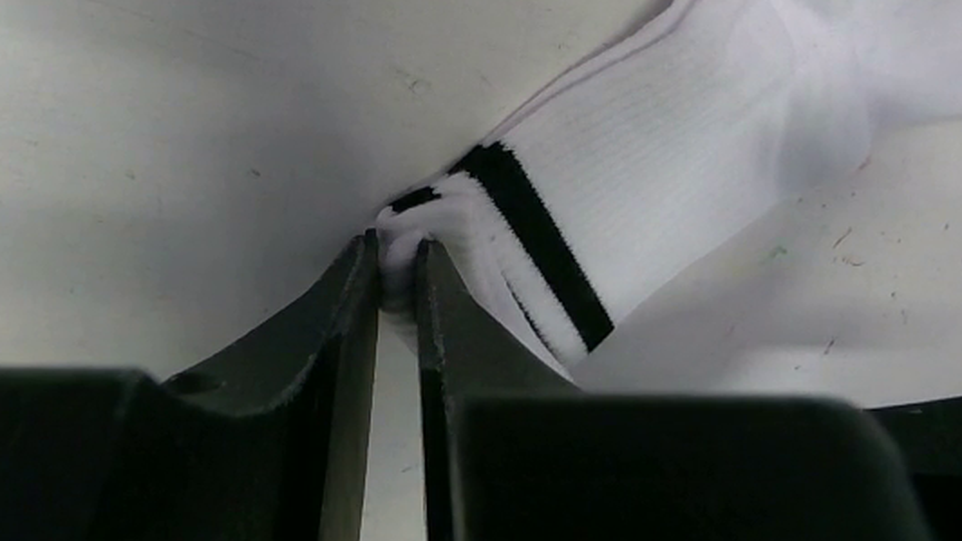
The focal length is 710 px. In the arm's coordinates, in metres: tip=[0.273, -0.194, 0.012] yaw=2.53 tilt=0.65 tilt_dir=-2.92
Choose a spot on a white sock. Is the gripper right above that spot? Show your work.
White sock: pixel (836, 15)
Where the gripper would land: (393, 248)
Error right in the image ≈ 0.122 m
Error up in the image ≈ 0.040 m
Image right, in the arm's axes = (cos(yaw), sin(yaw)) = (cos(2.53), sin(2.53)) = (-0.819, 0.574)
Image up, in the arm's axes = (-sin(yaw), cos(yaw)) = (-0.574, -0.819)
Move = error right * image right + error up * image up = 0.122 * (-0.819, 0.574) + 0.040 * (-0.574, -0.819) = (-0.123, 0.037) m
New position = tip + move = (0.273, -0.194) + (-0.123, 0.037) = (0.150, -0.157) m
Length of the move = sqrt((-0.123)^2 + 0.037^2) = 0.128 m
Lined up (within 0.02 m)? 0.128 >= 0.02, so no
